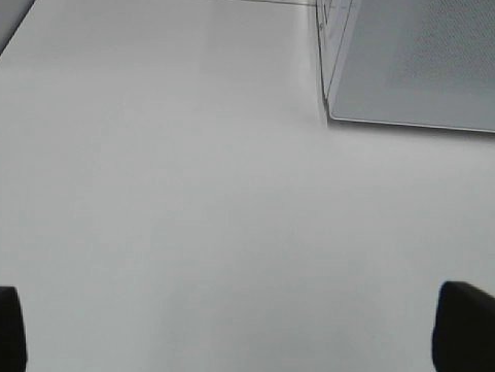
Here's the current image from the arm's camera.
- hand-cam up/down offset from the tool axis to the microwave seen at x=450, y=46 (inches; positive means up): 1
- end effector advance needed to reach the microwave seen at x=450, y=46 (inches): 14
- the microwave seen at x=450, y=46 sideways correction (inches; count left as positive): -8
